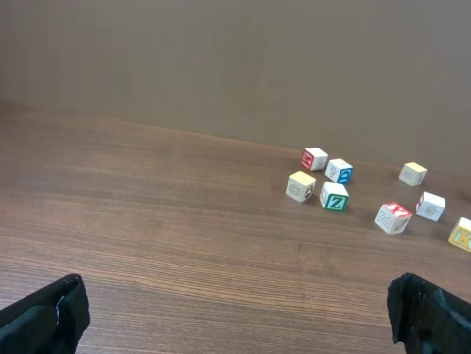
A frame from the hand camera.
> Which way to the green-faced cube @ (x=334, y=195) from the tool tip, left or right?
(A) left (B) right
(B)
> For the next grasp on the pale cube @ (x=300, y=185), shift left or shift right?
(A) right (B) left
(A)
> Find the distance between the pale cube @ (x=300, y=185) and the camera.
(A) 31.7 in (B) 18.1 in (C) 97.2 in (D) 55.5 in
(B)
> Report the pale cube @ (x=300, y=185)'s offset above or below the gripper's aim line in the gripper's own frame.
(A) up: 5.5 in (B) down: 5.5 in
(B)
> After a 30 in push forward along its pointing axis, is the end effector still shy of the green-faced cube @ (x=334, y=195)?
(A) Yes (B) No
(B)
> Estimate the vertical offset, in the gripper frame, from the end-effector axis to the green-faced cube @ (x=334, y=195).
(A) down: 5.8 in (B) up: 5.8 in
(A)
